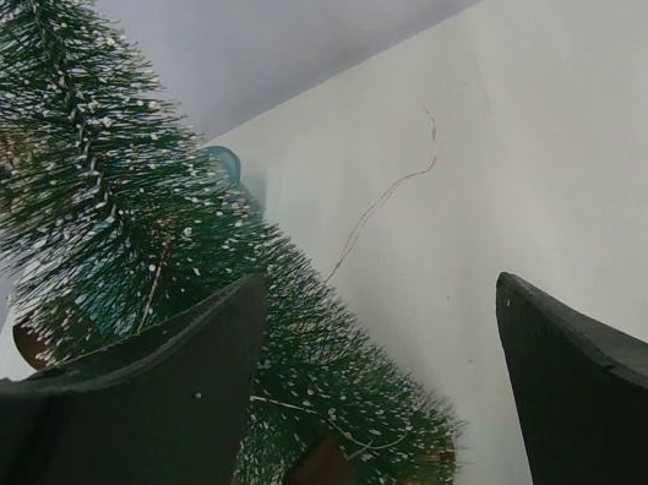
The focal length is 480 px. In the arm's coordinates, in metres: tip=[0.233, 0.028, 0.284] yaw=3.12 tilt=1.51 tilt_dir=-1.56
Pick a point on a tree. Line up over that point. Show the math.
Tree: pixel (116, 221)
Where the gripper would land: (557, 441)
Gap right in the picture ≈ -0.079 m
Gap up in the picture ≈ 0.023 m
Picture right, in the arm's axes = (cos(yaw), sin(yaw)) = (cos(3.12), sin(3.12)) = (-1.000, 0.022)
Picture up, in the arm's axes = (-sin(yaw), cos(yaw)) = (-0.022, -1.000)
Move = gap right · picture right + gap up · picture up = -0.079 · (-1.000, 0.022) + 0.023 · (-0.022, -1.000) = (0.078, -0.025) m
New position = tip + move = (0.233, 0.028) + (0.078, -0.025) = (0.311, 0.003) m
Length of the move = √(0.078² + (-0.025)²) = 0.082 m
Lined up to begin with (within 0.02 m)? 0.082 ≥ 0.02, so no
